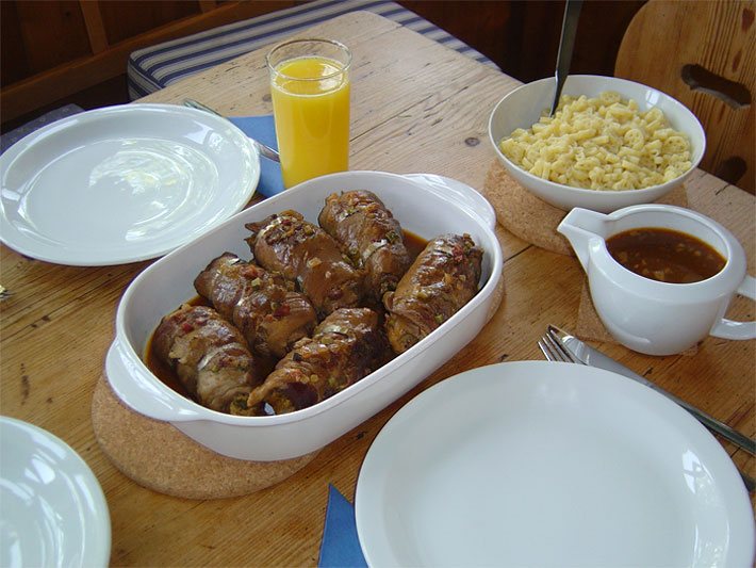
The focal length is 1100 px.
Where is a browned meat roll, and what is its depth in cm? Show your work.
Location: (323, 362)
Edge pixels: (249, 412), (378, 324)
Apparent size = √((378 - 249)² + (412 - 324)²) = 156 px
Real size ≈ 11.7 cm
Distance = focal length · real size / apparent size = 1100 · 11.7 / 156 = 82.5 cm
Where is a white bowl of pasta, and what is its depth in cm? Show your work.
Location: (595, 141)
Edge pixels: (489, 134), (704, 149)
Apparent size = √((704 - 489)² + (149 - 134)²) = 216 px
Real size ≈ 20.6 cm
Distance = focal length · real size / apparent size = 1100 · 20.6 / 216 = 104.9 cm
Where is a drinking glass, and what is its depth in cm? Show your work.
Location: (311, 107)
Edge pixels: (309, 39), (312, 177)
Apparent size = √((312 - 309)² + (177 - 39)²) = 138 px
Real size ≈ 13.2 cm
Distance = focal length · real size / apparent size = 1100 · 13.2 / 138 = 105.2 cm
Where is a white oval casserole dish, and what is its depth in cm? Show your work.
Location: (358, 399)
Edge pixels: (121, 399), (492, 229)
Apparent size = √((492 - 121)² + (399 - 229)²) = 408 px
Real size ≈ 31.3 cm
Distance = focal length · real size / apparent size = 1100 · 31.3 / 408 = 84.4 cm
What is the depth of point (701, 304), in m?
0.861
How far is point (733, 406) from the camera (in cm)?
88.6
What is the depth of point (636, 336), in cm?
90.5
